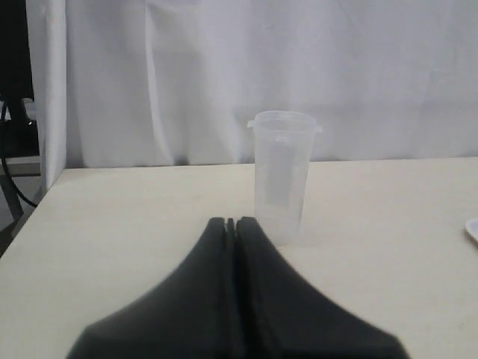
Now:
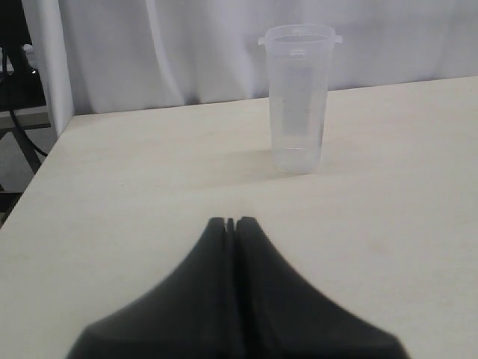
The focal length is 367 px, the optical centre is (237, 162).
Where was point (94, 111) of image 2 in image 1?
[85, 166]
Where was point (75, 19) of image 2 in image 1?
[79, 81]
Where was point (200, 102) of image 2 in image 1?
[189, 163]
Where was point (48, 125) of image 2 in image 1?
[37, 175]
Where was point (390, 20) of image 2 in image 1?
[367, 104]
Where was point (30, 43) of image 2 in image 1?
[32, 97]
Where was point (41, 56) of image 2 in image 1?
[42, 111]
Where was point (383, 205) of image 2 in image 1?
[355, 283]
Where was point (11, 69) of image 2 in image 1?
[8, 118]
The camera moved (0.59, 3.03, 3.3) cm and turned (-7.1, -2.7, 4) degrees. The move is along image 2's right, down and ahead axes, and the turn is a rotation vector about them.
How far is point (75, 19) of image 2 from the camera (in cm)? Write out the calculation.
Match in image 1: (79, 81)
Lens distortion: small
Corrected for the turn = (79, 81) rotated by (7.1, 2.7, -4) degrees = (87, 45)
Disparity in y = 45 - 19 = 26 px
Pixels from centre = 45 - 162 = -117 px
Depth = (focal length * move down - pixels from centre * move ahead) / disparity = (367 * 3.03 - (-117) * 3.3) / 26 = (1112.01 - (-386.1)) / 26 = 1498.11 / 26 = 57.6 cm
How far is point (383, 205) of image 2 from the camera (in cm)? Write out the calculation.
Match in image 1: (355, 283)
Lens distortion: small
Corrected for the turn = (355, 283) rotated by (7.1, 2.7, -4) degrees = (377, 227)
Disparity in y = 227 - 205 = 22 px
Pixels from centre = 227 - 162 = 65 px
Depth = (focal length * move down - pixels from centre * move ahead) / disparity = (367 * 3.03 - 65 * 3.3) / 22 = (1112.01 - 214.5) / 22 = 897.51 / 22 = 40.8 cm
